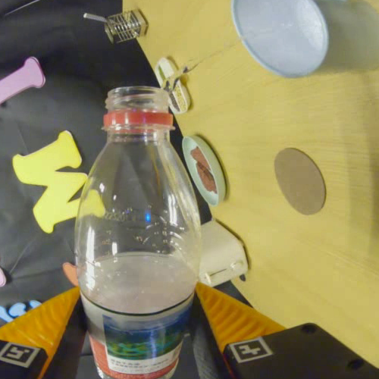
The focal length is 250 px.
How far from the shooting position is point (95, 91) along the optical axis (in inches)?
29.89

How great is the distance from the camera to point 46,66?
717 millimetres

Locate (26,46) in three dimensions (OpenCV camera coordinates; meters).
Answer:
(-0.616, -0.687, 0.680)

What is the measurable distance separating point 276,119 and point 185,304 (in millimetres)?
302

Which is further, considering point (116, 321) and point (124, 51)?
point (124, 51)

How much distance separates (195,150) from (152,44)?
0.377m

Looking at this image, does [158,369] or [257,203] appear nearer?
[158,369]

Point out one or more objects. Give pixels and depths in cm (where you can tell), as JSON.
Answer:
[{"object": "white box", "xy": [222, 254], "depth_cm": 58.3}, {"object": "small round dish", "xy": [205, 169]}, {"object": "round brown coaster", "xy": [300, 181], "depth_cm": 33.0}, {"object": "clear plastic bottle", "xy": [139, 239]}, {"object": "wooden table", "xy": [361, 247]}, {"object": "pale blue cup", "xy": [286, 27]}]

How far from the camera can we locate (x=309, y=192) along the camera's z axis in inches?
12.50

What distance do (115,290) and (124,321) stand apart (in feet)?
0.062

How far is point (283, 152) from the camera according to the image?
0.340m

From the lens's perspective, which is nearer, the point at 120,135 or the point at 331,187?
the point at 120,135

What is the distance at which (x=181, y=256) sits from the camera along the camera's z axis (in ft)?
0.333

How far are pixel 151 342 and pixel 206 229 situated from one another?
2.053 feet

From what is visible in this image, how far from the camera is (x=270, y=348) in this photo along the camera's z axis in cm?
7.0

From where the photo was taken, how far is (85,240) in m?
0.094

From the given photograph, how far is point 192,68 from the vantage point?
46.8cm

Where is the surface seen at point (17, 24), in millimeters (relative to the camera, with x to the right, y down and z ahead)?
(-681, -843, 640)
